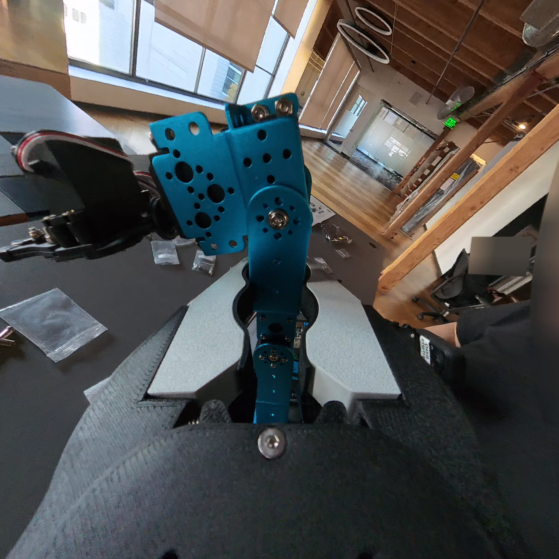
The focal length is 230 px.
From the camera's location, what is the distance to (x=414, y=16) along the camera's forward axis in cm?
471.3

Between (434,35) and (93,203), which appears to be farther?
(434,35)

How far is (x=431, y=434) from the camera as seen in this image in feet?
0.18

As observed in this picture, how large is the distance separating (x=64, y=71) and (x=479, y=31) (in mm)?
6165

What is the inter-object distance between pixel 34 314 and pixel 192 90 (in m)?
5.20

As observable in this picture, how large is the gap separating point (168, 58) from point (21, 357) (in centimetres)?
480.4

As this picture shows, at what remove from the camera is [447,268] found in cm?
477.5

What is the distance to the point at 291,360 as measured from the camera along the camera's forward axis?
0.14 m

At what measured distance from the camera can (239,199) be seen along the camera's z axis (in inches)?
3.86

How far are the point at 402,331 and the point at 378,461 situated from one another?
14.87 inches

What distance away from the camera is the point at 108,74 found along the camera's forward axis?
9.698 feet

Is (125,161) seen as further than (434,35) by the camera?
No

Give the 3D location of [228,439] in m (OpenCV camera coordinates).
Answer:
(-0.011, 0.035, 0.051)

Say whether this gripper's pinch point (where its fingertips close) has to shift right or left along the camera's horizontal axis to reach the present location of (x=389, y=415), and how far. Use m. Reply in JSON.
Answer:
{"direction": "right", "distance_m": 0.028}

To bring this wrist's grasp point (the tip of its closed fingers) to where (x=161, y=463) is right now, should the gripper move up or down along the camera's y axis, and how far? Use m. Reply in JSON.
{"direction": "down", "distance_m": 0.051}

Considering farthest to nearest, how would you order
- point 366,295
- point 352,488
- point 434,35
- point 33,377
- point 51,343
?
point 434,35, point 366,295, point 51,343, point 33,377, point 352,488

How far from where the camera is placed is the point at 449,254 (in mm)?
4957

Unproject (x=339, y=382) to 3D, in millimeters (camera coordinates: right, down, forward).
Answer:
(17, 29, 66)

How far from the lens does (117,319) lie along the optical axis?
320mm

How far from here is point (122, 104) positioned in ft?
9.75

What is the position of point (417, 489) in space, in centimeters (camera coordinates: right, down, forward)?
(2.6, 3.9, 4.3)

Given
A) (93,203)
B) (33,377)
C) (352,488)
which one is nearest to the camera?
(352,488)

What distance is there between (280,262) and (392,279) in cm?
323.3

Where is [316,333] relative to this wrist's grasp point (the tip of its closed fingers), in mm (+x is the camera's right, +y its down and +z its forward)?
(13, 33, -71)

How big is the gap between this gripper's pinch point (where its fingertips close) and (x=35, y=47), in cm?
335.1

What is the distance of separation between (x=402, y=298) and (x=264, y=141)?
368.7 cm
